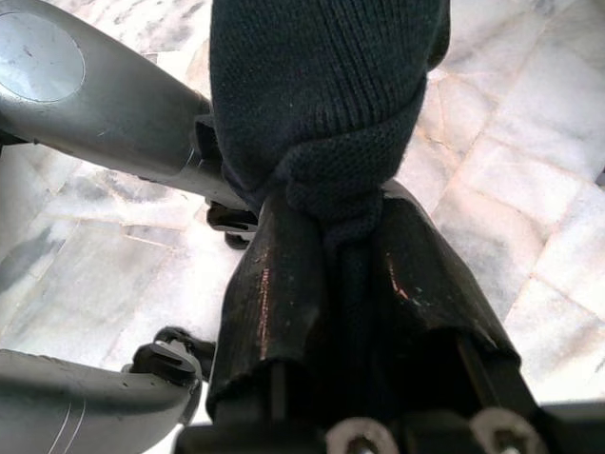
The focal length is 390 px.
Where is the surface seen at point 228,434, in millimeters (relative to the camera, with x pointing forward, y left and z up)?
(59, 11, -32)

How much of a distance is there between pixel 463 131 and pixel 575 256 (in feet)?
1.155

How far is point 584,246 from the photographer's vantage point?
2.586 ft

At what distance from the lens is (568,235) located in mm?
796

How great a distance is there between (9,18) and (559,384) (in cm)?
91.4

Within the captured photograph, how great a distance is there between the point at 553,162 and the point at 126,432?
0.935 m

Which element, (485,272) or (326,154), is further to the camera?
(485,272)

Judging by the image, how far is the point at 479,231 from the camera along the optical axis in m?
0.809

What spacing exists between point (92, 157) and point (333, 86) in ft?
0.759

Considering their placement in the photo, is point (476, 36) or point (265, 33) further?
point (476, 36)

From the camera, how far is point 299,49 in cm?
6.6

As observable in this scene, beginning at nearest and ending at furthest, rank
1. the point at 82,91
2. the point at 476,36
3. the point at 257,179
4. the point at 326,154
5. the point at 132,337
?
the point at 326,154, the point at 257,179, the point at 82,91, the point at 132,337, the point at 476,36

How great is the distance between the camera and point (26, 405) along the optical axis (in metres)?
0.250

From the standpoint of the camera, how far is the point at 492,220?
81.5cm

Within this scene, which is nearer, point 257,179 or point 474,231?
point 257,179

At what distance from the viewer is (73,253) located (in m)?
0.839

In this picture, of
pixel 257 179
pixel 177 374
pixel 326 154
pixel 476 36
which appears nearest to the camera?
pixel 326 154

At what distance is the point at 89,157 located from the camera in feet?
0.804

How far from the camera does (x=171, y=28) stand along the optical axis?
38.66 inches

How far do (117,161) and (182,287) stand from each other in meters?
0.583

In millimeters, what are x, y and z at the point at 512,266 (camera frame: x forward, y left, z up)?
(784, -431, -82)

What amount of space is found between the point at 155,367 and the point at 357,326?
432 millimetres

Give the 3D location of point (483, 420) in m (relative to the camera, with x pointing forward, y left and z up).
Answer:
(0.062, -0.029, -0.031)
